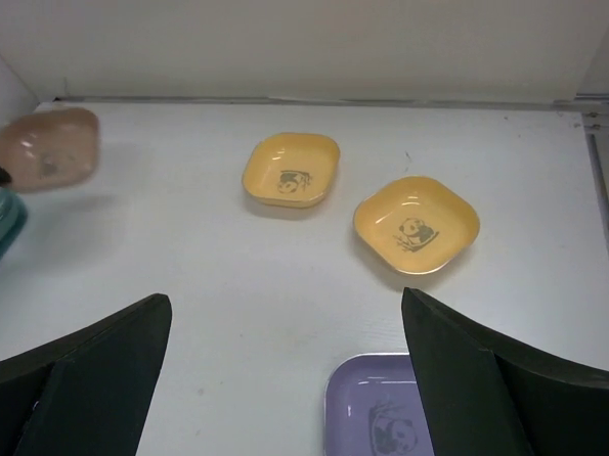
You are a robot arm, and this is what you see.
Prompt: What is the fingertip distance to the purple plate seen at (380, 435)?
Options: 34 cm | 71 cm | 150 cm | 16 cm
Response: 34 cm

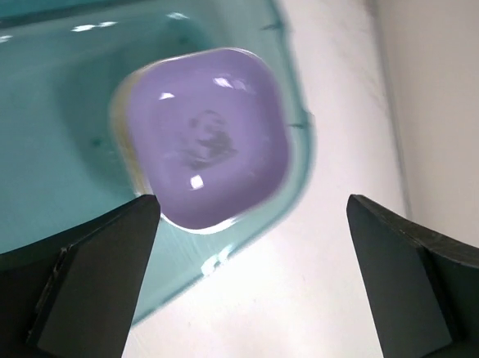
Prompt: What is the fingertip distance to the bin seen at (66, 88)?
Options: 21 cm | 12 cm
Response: 21 cm

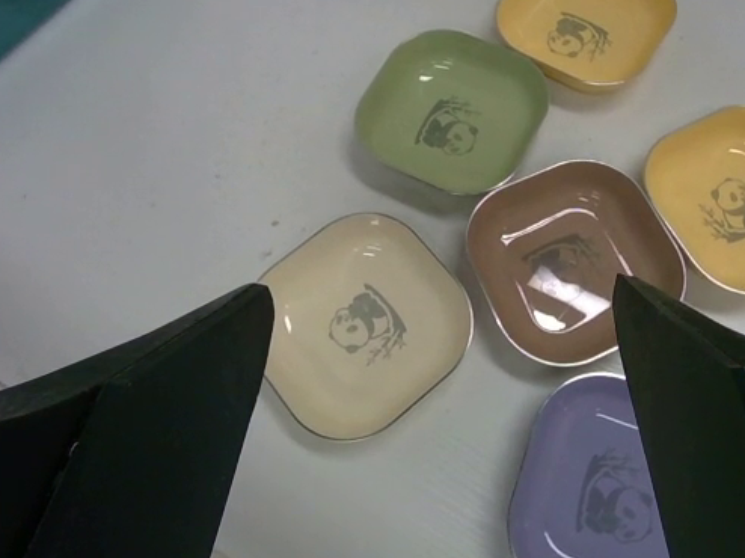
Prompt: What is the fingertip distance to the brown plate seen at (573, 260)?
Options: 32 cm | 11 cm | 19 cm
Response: 32 cm

